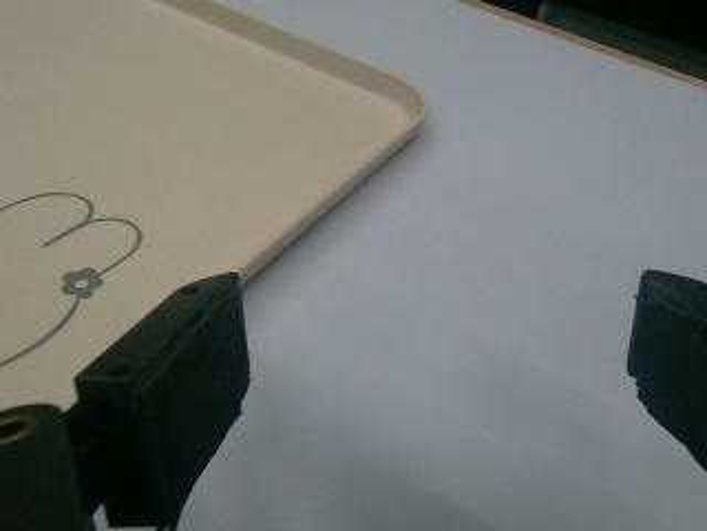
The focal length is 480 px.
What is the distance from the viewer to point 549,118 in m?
0.290

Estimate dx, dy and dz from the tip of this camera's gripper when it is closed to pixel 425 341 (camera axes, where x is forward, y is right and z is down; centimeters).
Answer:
(4.8, 0.5, 1.9)

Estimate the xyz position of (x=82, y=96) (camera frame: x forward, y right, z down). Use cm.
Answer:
(22.8, -12.2, -7.7)

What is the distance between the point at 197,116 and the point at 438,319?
149mm

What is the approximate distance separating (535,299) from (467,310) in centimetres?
3.1

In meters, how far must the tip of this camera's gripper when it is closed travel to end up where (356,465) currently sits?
0.053

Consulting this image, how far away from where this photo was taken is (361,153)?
22.9cm

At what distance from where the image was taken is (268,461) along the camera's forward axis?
0.126 metres

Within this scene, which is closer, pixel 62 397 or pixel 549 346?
pixel 62 397

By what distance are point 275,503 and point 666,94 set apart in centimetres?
39.6

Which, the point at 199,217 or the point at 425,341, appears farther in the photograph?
the point at 199,217

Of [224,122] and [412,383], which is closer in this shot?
[412,383]

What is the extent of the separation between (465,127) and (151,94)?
161 millimetres

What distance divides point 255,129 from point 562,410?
6.97 inches

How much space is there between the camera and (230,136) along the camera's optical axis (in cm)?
22.3

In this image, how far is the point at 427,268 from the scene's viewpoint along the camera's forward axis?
18.3cm

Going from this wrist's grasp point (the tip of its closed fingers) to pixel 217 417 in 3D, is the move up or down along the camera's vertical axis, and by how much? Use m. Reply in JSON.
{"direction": "down", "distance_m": 0.021}

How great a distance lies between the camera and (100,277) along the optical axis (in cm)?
15.9

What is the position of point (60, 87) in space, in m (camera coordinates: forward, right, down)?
(0.230, -0.132, -0.081)

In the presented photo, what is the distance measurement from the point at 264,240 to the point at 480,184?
0.109 metres

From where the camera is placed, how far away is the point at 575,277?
192 millimetres

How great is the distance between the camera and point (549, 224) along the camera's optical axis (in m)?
0.215

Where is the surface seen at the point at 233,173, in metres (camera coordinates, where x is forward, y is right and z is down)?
(0.205, -0.050, -0.038)

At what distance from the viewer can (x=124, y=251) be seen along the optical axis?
16.8 cm

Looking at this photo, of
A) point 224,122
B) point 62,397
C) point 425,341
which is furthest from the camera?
point 224,122

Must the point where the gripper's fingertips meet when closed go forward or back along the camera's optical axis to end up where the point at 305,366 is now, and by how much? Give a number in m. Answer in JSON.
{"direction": "forward", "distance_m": 0.036}

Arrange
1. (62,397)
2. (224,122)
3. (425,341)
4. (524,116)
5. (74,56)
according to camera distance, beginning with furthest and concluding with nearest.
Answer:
(524,116) → (74,56) → (224,122) → (425,341) → (62,397)
